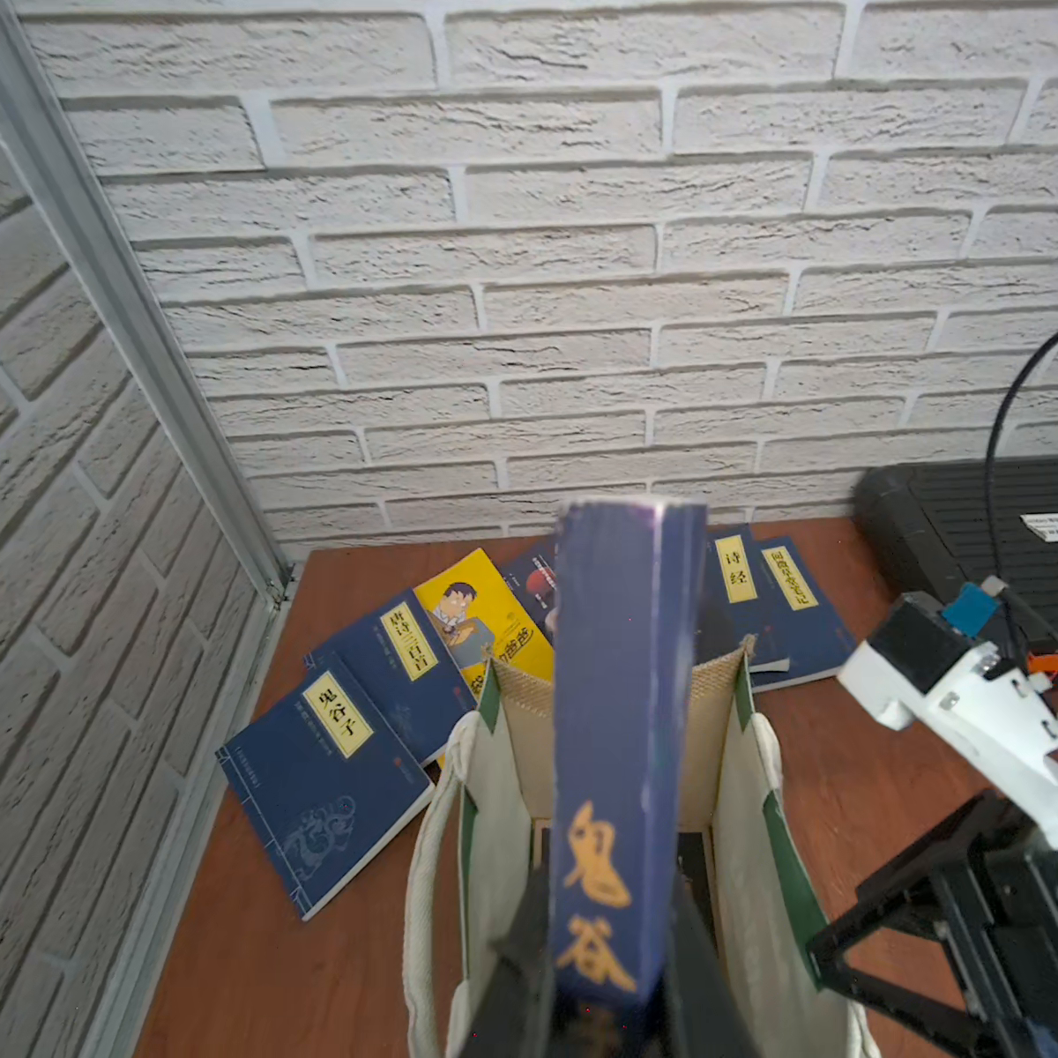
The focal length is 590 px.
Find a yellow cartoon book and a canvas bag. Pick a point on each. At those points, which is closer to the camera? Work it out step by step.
Yellow cartoon book: pixel (472, 604), depth: about 64.3 cm
Canvas bag: pixel (495, 780), depth: about 37.3 cm
Compare the depths: 37.3 < 64.3
Closer to the camera: canvas bag
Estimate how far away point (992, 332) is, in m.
0.625
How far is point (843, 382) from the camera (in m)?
0.652
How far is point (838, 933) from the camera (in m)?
0.249
